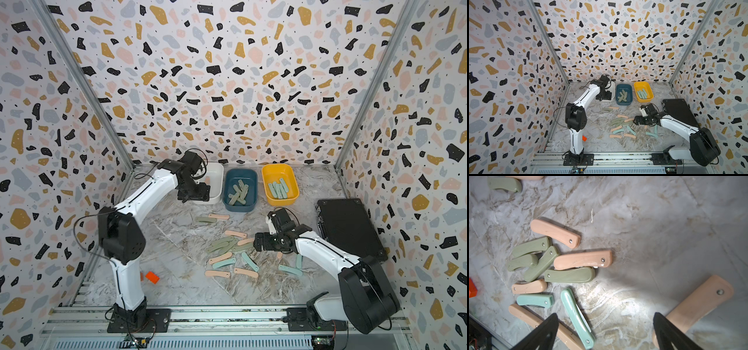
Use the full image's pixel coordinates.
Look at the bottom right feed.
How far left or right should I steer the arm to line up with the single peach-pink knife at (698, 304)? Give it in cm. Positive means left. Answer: -9.5
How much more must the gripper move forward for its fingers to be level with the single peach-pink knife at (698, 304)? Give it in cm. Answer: 1.1
